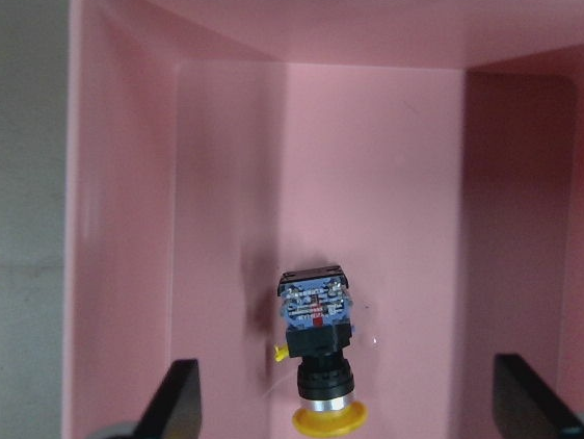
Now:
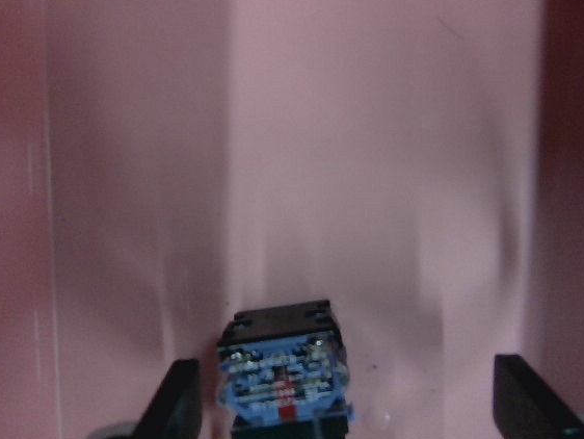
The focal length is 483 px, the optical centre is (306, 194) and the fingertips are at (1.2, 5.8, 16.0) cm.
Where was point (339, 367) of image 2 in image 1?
[347, 296]
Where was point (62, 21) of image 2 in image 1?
[187, 97]
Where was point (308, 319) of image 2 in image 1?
[329, 272]
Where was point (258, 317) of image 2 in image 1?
[298, 273]
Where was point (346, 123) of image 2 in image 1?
[351, 160]
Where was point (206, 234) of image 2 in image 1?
[267, 226]
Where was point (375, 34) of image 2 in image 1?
[367, 110]
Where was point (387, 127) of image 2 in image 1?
[374, 163]
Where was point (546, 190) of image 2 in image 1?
[466, 200]
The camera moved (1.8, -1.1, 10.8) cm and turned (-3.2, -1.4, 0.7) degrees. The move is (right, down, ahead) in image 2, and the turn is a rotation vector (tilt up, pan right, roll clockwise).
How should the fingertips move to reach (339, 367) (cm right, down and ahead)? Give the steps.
Match in image 1: (347, 296)
Lens distortion: small
Without the rotation = (347, 296) rotated by (3.2, 1.4, -0.7) degrees = (360, 268)
Shift in y = 268 − 367 = -99 px
Pixels from centre = 268 − 194 = 74 px
Depth = (focal length × move down − pixels from centre × move ahead) / shift = (483 × (-1.1) − 74 × 10.8) / (-99) = (-531.3 − 799.2) / (-99) = -1330.5 / (-99) = 13.4 cm
Right of the camera = (x − centre x) × depth / focal length = (339 − 306) × 13.4 / 483 = 0.9 cm
Down from the camera = (y − centre y) × depth / focal length = (367 − 194) × 13.4 / 483 = 4.8 cm
From the fingertips = (right, down, depth) − fingertips = (0.9, 4.8, 13.4) − (1.2, 5.8, 16.0) = (-0.3, -1.0, -2.6) cm
Would closing now pinch that exact spot? maybe
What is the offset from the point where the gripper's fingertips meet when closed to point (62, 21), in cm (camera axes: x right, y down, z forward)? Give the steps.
Match in image 1: (187, 97)
Lens distortion: small
Without the rotation = (187, 97) rotated by (3.2, 1.4, -0.7) degrees = (197, 71)
Shift in x = 197 − 62 = 135 px
Pixels from centre = 197 − 306 = -109 px
Depth = (focal length × move right − pixels from centre × move ahead) / shift = (483 × 1.8 − (-109) × 10.8) / 135 = (869.4 − (-1177.2)) / 135 = 2046.6 / 135 = 15.2 cm
Right of the camera = (x − centre x) × depth / focal length = (62 − 306) × 15.2 / 483 = -7.7 cm
Down from the camera = (y − centre y) × depth / focal length = (21 − 194) × 15.2 / 483 = -5.4 cm
From the fingertips = (right, down, depth) − fingertips = (-7.7, -5.4, 15.2) − (1.2, 5.8, 16.0) = (-8.9, -11.2, -0.8) cm
Would closing now pinch that exact spot? no
